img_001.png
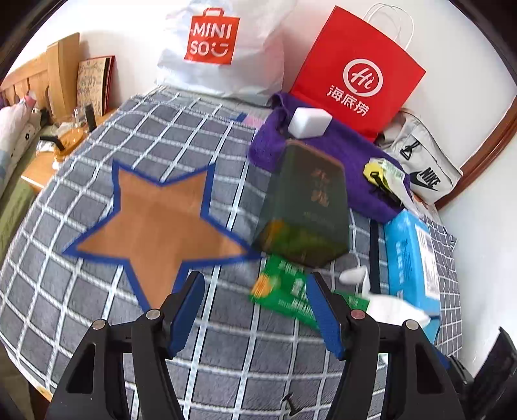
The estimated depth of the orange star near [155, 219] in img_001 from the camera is 18 centimetres.
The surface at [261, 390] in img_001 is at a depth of 13 centimetres.
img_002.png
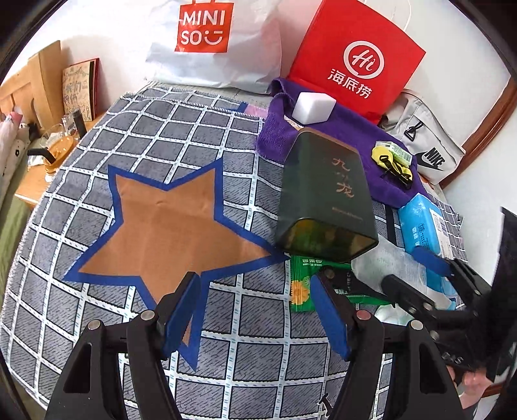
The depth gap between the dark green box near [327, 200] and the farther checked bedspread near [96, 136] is 3 centimetres.
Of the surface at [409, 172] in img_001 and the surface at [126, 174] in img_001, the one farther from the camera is the surface at [409, 172] in img_001.
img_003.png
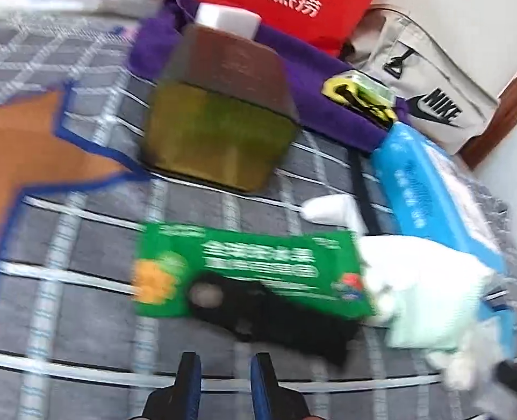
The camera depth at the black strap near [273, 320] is 15 centimetres.
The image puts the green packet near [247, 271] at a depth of 16 centimetres.
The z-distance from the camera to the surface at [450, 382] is 17 centimetres.
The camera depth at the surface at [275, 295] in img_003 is 15 centimetres.
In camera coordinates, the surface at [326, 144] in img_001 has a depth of 34 centimetres.
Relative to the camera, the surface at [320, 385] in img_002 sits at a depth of 13 centimetres.
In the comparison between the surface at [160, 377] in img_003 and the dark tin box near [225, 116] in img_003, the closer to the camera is the surface at [160, 377] in img_003.
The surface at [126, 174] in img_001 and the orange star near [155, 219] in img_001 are 7 centimetres apart.
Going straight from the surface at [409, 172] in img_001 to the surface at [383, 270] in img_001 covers 33 centimetres.
